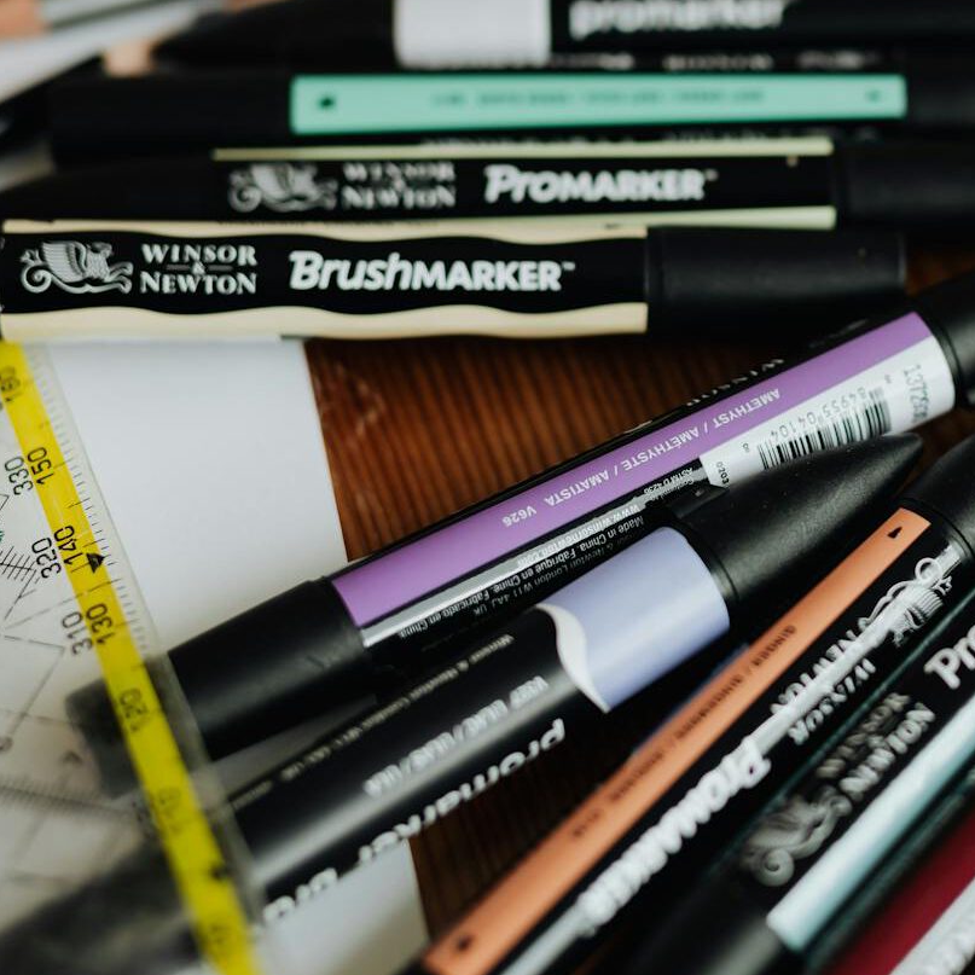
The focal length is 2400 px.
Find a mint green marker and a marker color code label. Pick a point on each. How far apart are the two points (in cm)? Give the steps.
Mint green marker: at (568, 109), depth ≈ 32.6 cm
Marker color code label: at (584, 99), depth ≈ 32.6 cm
Difference in the image plane ≈ 0.2 cm
Depth difference = 32.6 - 32.6 = 0.0 cm
Distance = √(difference in the image plane² + depth difference²) = √(0.2² + 0.0²) = 0.2 cm
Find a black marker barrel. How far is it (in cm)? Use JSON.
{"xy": [325, 277], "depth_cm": 30.4}
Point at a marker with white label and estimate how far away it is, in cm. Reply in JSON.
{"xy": [625, 493], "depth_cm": 28.9}
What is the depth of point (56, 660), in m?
0.279
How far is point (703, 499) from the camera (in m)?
0.290
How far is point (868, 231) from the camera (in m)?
0.314
